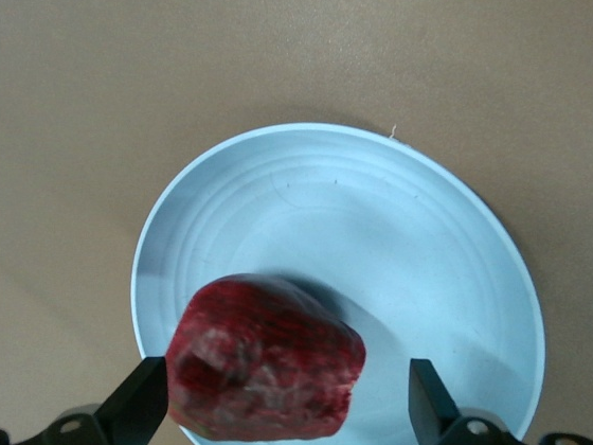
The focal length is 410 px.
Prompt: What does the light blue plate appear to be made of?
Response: The light blue plate appears to be made of plastic.

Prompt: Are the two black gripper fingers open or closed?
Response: The two black gripper fingers are open.

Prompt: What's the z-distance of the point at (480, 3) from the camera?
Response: From where the picture was taken, the point at (480, 3) is about 0.162 m away.

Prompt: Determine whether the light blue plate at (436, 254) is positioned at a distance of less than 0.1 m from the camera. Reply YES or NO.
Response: NO

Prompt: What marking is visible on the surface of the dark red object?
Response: The dark red object has a mottled surface with lighter streaks and patches.

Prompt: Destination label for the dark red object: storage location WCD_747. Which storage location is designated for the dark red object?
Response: The designated storage location is WCD_747.

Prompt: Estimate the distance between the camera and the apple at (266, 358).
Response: Relative to the camera, the apple at (266, 358) sits at a depth of 0.145 m.

